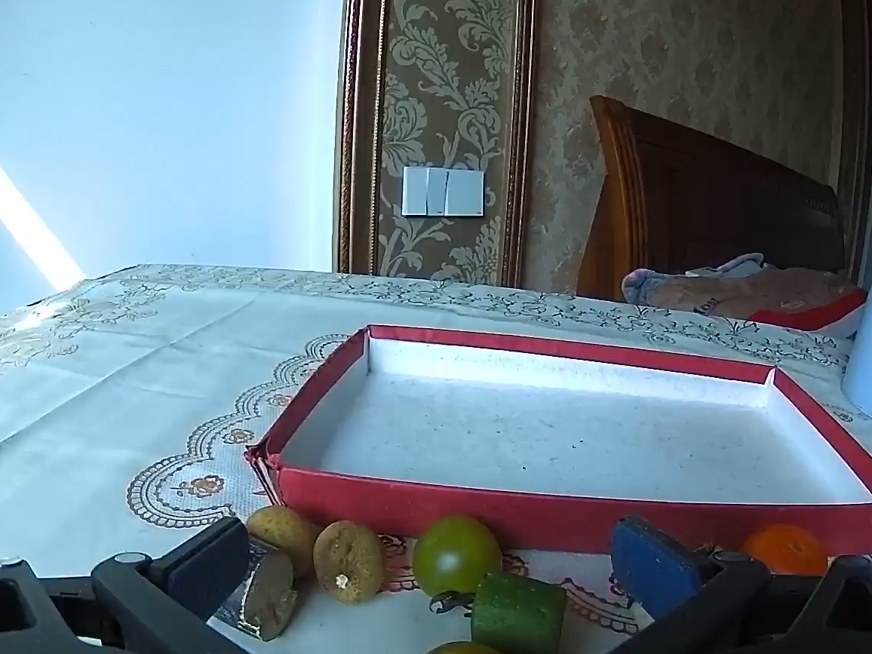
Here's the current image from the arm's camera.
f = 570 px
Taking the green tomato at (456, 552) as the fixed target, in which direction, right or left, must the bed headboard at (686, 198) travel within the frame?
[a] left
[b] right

a

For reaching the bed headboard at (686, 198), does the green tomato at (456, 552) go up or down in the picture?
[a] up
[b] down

a

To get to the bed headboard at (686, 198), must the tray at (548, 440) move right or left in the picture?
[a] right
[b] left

a

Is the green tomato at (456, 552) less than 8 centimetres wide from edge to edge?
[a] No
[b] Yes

b

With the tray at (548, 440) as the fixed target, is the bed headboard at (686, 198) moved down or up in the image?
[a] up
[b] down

b

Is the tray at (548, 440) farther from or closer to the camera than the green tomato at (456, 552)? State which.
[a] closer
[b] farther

b

